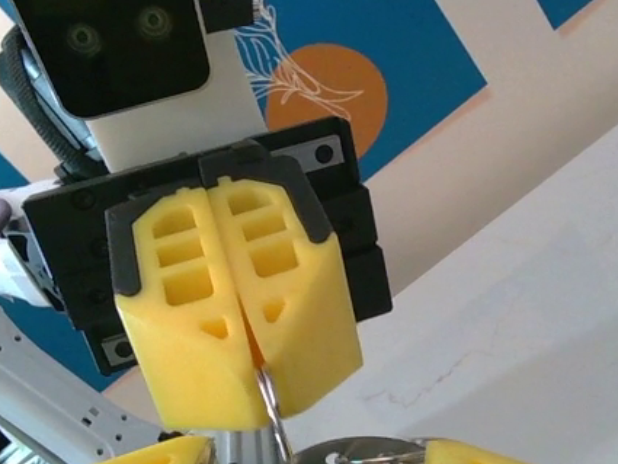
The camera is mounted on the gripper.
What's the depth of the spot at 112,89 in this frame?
approx. 15.5 cm
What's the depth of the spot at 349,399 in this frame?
approx. 63.4 cm
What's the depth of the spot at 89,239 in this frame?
approx. 16.5 cm
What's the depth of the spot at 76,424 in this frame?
approx. 45.5 cm
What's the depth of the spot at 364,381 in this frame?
approx. 64.5 cm
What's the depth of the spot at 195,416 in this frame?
approx. 11.8 cm
